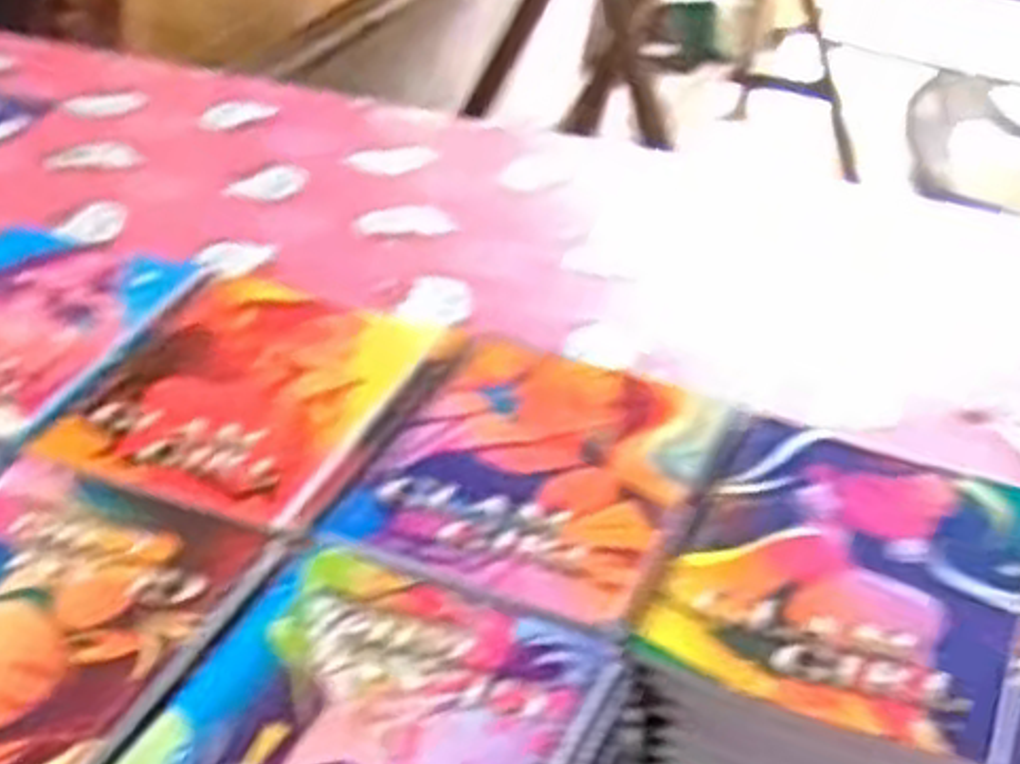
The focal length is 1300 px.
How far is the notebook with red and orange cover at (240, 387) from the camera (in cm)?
70.7
